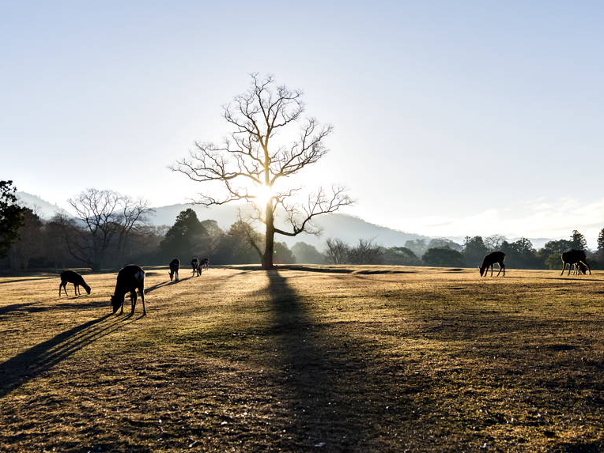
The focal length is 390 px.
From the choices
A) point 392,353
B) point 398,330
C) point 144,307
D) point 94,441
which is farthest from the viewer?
point 144,307

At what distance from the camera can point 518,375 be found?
7658 millimetres

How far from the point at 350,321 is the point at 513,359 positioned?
5092 mm

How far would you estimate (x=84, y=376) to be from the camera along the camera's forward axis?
8.11 m

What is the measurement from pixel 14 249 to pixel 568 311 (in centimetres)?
8276

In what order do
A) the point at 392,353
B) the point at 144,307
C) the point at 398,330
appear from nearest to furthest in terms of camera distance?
the point at 392,353 < the point at 398,330 < the point at 144,307

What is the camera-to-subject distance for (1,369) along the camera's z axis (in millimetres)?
8770

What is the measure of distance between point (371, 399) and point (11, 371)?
8371 millimetres

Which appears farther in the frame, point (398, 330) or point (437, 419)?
point (398, 330)

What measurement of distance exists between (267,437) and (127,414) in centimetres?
255

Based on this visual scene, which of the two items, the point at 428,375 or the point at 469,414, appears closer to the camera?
the point at 469,414

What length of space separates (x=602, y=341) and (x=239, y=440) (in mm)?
8604

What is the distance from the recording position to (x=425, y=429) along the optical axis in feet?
19.5

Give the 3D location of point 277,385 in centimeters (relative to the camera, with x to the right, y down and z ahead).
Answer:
(-52, 319, 765)

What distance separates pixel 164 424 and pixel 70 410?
6.32ft

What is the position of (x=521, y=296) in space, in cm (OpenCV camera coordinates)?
(868, 281, 1619)

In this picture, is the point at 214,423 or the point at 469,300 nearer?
the point at 214,423

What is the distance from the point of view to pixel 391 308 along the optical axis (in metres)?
14.5

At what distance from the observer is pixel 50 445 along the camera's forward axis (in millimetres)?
5442

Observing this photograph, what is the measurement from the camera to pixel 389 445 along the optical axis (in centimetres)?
553

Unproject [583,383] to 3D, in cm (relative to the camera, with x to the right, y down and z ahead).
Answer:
(499, 282, 729)

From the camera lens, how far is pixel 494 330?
1073 cm

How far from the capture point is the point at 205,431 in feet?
19.3
